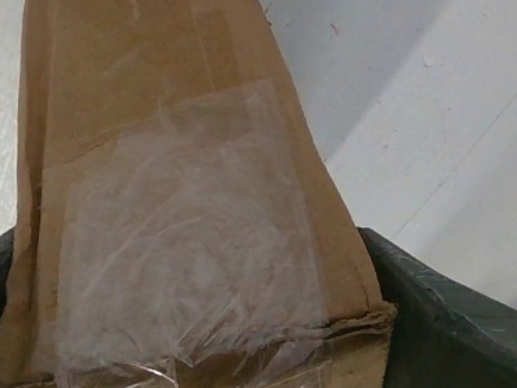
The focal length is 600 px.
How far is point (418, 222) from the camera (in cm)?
37.1
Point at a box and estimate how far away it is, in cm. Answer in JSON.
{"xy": [195, 320], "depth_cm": 10.3}
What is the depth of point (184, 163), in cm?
12.9
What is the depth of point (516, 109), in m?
0.319
